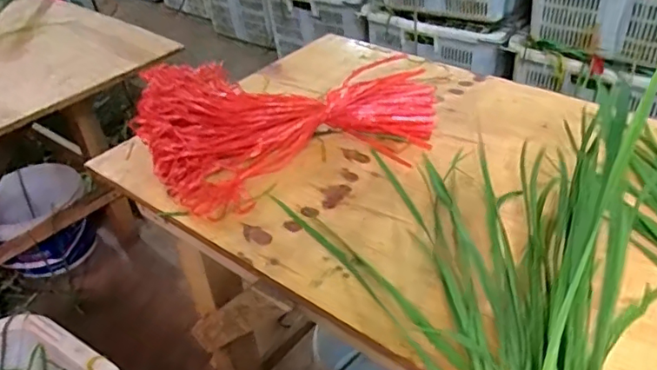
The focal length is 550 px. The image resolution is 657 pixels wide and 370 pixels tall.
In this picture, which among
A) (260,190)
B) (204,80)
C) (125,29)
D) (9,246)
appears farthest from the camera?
(9,246)

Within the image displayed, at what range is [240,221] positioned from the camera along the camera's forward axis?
21.88 inches

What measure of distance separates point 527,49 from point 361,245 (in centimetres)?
118.1

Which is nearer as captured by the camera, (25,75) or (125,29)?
(25,75)

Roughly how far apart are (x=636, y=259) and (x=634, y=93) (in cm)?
103.6

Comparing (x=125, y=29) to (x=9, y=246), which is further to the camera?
(x=9, y=246)

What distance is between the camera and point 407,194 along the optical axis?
56.9 centimetres

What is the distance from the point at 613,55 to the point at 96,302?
1.40 m

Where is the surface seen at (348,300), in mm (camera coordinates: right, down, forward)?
(16, 97, 461)

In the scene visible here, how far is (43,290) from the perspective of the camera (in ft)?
4.62

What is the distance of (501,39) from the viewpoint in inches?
64.85

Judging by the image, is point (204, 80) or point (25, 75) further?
point (25, 75)

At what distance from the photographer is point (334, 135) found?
67.3 centimetres

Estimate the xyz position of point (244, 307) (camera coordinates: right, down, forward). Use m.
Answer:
(-0.085, 0.124, 0.559)

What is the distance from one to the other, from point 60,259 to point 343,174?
40.34 inches

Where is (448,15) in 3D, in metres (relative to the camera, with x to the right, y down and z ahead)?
(0.370, -0.522, 1.703)

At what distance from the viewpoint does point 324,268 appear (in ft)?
1.62

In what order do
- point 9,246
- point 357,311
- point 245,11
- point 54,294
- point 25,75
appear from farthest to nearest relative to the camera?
point 245,11, point 54,294, point 9,246, point 25,75, point 357,311

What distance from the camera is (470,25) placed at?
169.0 centimetres

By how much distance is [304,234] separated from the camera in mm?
535

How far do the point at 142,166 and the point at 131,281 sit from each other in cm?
77.2

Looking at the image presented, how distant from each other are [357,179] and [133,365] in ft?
3.15

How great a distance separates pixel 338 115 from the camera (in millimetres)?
671
